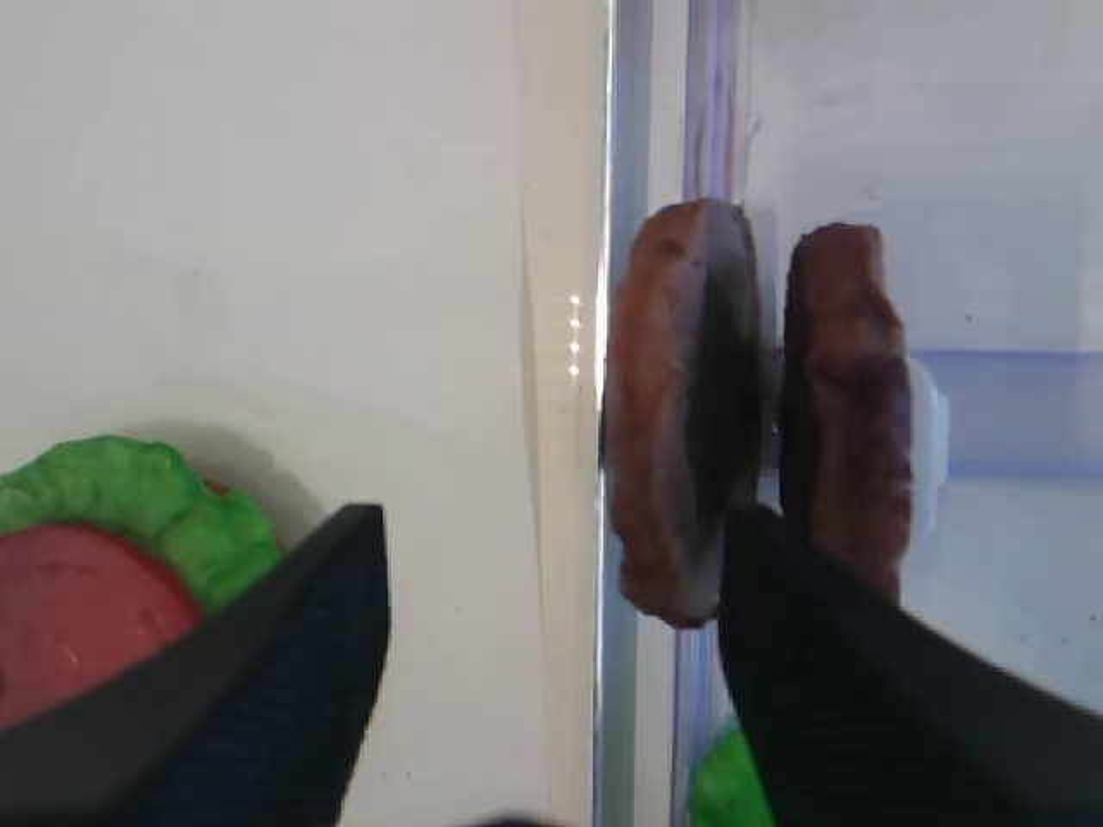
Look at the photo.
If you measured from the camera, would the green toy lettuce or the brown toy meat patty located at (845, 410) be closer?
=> brown toy meat patty
